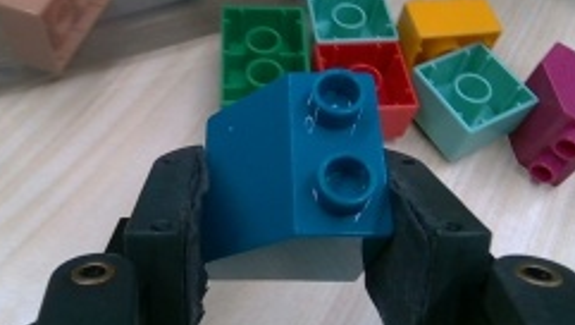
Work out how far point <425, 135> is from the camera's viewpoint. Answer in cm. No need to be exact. 20 centimetres
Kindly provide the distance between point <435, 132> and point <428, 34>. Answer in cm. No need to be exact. 4 centimetres
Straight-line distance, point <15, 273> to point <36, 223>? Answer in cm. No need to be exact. 2 centimetres
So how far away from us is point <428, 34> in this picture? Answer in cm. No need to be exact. 19 centimetres
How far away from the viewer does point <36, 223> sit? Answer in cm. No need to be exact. 17 centimetres
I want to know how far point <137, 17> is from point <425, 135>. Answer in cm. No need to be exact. 12 centimetres
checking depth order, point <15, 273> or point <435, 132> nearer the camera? point <15, 273>
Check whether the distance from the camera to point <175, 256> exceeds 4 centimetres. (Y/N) Y
